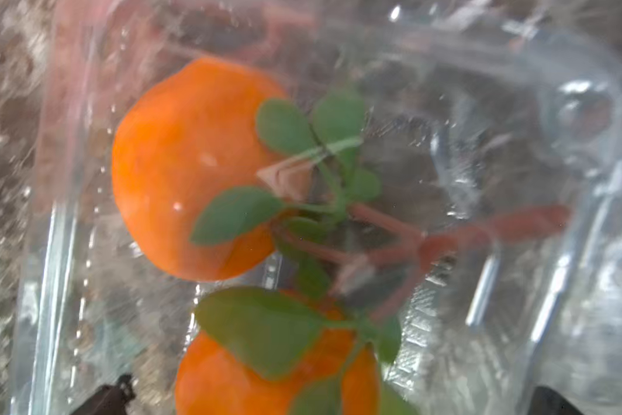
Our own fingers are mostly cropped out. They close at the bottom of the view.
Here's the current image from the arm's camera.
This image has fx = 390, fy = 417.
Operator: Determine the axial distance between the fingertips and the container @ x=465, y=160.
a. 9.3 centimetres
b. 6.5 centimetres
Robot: b.
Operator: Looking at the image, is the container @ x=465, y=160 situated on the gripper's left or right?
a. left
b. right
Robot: b.
